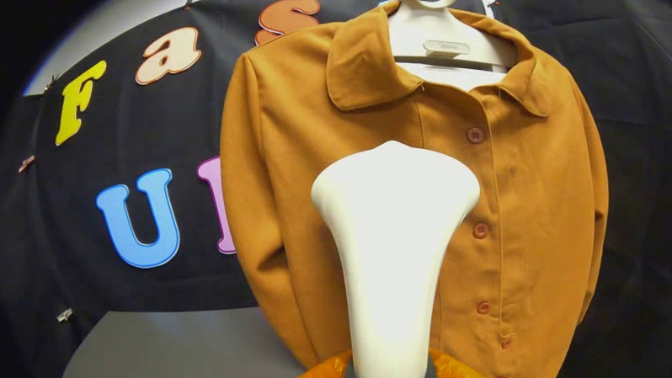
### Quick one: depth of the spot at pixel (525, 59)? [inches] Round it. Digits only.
9

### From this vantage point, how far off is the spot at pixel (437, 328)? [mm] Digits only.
238

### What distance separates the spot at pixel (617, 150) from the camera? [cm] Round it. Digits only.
41

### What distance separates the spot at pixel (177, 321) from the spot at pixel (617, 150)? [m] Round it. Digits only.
1.06

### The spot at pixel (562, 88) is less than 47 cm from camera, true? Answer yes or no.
Yes

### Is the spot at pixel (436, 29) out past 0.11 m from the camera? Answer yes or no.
Yes

